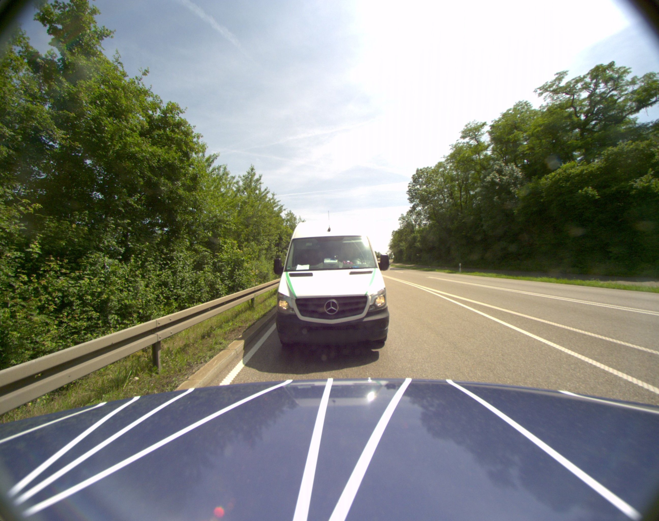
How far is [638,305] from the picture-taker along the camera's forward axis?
22.8 ft

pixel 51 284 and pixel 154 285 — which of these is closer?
pixel 51 284

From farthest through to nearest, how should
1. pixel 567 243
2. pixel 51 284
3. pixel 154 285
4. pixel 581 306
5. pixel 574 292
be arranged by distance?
pixel 567 243, pixel 574 292, pixel 581 306, pixel 154 285, pixel 51 284

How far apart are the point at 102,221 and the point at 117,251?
875 millimetres

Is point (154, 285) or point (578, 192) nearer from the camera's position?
point (154, 285)

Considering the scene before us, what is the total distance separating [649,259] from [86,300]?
27124mm

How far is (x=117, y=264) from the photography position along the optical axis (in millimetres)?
5537

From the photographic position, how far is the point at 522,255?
2794 centimetres

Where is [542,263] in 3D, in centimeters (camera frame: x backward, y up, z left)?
(-2212, -4, -2020)

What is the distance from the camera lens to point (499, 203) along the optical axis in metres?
24.3

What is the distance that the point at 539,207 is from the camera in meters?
20.6

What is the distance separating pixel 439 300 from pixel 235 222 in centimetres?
1049

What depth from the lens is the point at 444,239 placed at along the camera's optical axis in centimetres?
4641

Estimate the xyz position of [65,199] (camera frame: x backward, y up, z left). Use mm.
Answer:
(-4718, 1304, 5400)

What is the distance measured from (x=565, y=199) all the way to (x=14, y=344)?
2762 cm

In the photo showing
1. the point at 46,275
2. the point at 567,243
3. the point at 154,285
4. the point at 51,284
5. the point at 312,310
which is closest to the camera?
the point at 312,310

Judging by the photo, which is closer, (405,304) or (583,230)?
(405,304)

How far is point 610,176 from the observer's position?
16.8 metres

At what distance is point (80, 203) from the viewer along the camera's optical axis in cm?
528

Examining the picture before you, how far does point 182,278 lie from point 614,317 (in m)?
12.0

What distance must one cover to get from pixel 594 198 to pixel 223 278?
24538 mm

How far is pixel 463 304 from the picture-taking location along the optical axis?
8093 millimetres

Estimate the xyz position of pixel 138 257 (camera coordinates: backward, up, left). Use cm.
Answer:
(-607, 15, 505)
